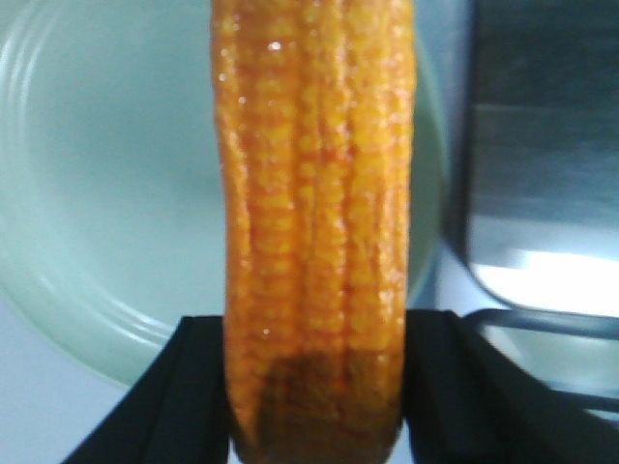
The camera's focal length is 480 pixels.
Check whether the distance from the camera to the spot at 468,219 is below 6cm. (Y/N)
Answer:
N.
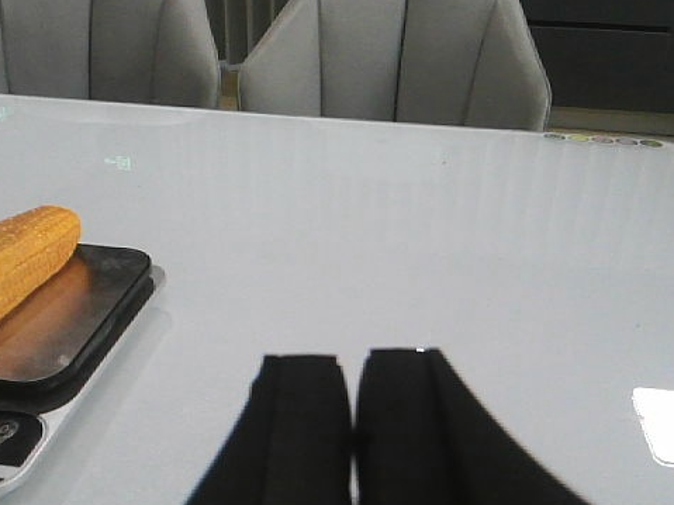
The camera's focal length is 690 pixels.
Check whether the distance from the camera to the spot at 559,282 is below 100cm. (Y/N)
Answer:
Y.
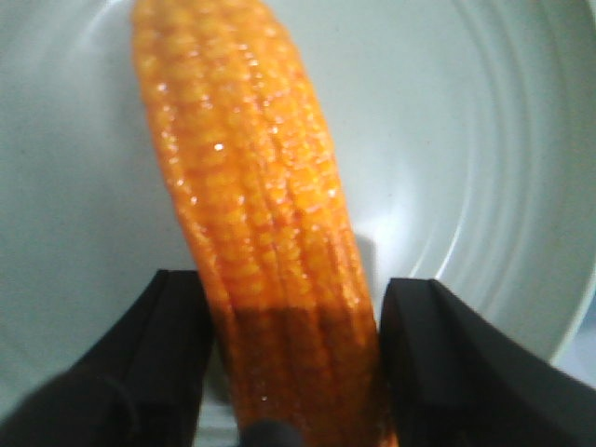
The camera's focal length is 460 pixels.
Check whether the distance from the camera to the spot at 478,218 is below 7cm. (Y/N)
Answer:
N.
